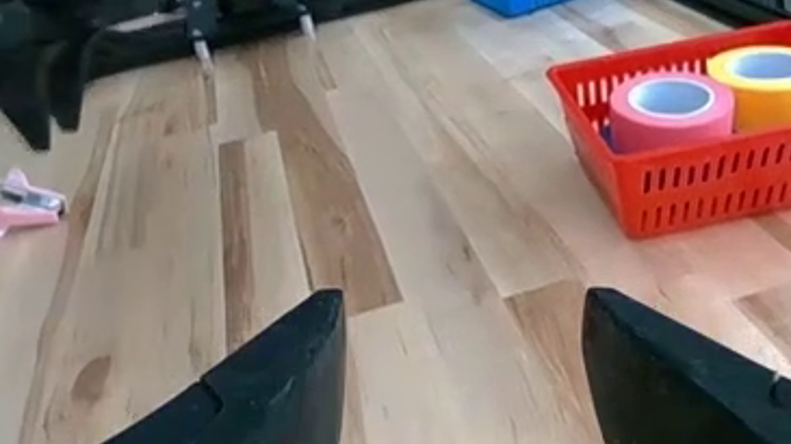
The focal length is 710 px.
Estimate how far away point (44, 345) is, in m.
0.362
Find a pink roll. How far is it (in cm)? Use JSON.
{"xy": [670, 107], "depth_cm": 36.0}
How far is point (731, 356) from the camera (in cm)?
8.1
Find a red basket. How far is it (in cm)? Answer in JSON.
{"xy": [681, 187], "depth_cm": 33.5}
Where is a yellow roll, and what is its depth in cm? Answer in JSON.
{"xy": [776, 76], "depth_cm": 36.8}
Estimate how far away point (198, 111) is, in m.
0.588
